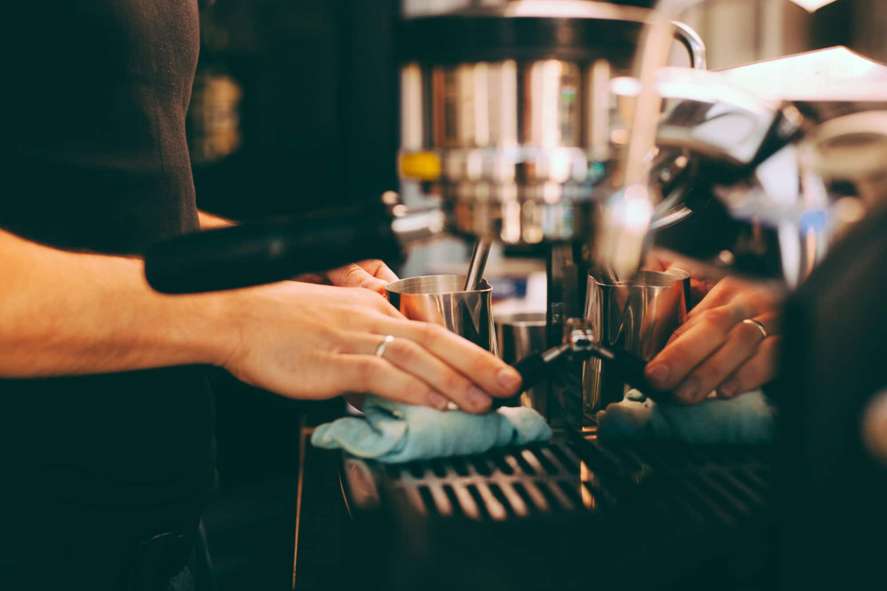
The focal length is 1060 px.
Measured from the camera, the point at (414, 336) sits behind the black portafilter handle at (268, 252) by 92mm.
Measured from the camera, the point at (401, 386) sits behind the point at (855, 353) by 181mm.
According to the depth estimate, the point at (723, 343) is 631mm from the camera.
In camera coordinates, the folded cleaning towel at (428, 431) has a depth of 616mm.
